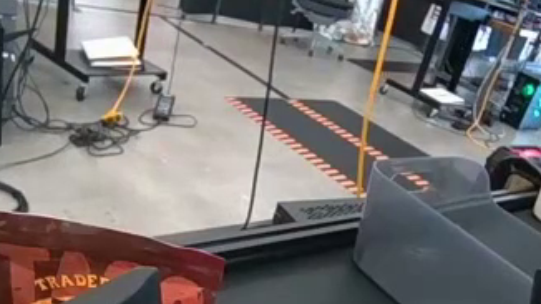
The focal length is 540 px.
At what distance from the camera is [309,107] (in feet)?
12.301

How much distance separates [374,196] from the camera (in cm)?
38.7

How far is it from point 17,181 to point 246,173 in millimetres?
970

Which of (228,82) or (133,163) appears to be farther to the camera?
(228,82)

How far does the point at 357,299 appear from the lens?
0.374 m

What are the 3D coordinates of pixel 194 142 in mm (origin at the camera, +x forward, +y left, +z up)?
(2747, 376, 43)

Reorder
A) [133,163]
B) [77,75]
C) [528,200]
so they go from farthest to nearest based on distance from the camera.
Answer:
[77,75]
[133,163]
[528,200]

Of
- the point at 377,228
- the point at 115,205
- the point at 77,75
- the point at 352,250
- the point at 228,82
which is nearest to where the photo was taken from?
the point at 377,228

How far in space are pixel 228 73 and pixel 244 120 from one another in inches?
36.79

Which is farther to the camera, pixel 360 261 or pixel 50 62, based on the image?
pixel 50 62

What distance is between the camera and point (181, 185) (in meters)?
2.281

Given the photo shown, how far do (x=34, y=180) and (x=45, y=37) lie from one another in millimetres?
1653

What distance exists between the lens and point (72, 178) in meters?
2.130

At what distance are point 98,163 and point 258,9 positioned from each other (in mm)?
3729

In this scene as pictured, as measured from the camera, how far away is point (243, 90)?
3.739 metres

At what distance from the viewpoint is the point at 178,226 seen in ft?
6.497

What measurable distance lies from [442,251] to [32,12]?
3.692 metres

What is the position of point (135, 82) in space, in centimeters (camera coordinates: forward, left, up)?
(335.6, 81.4, 41.3)

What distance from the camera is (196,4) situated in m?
5.320

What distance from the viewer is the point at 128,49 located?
326.3 cm

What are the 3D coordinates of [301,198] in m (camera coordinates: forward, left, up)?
(2.438, -0.142, -0.215)

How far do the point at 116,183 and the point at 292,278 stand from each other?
1.894m
